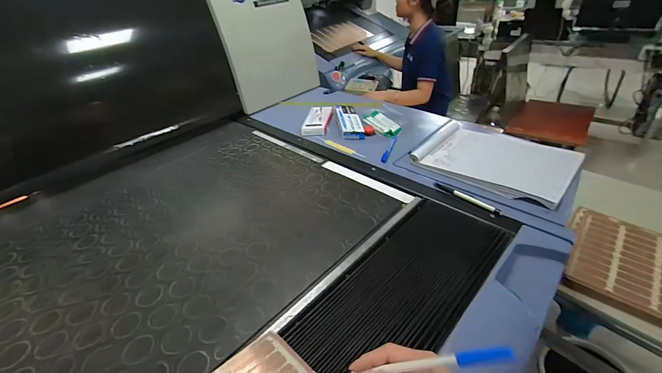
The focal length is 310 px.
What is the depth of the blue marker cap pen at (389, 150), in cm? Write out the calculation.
Opposite edges: (397, 135), (382, 162)
Physical size across the view ≈ 8.4 cm
Size in the image = √((397 − 382)² + (162 − 135)²) = 31 px
Depth = focal length × physical size ÷ size in the image = 310 × 8.4 ÷ 31 = 84.0 cm
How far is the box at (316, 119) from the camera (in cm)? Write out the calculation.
Opposite edges: (301, 134), (332, 107)
Physical size across the view ≈ 13.3 cm
Size in the image = √((332 − 301)² + (134 − 107)²) = 41 px
Depth = focal length × physical size ÷ size in the image = 310 × 13.3 ÷ 41 = 100.6 cm
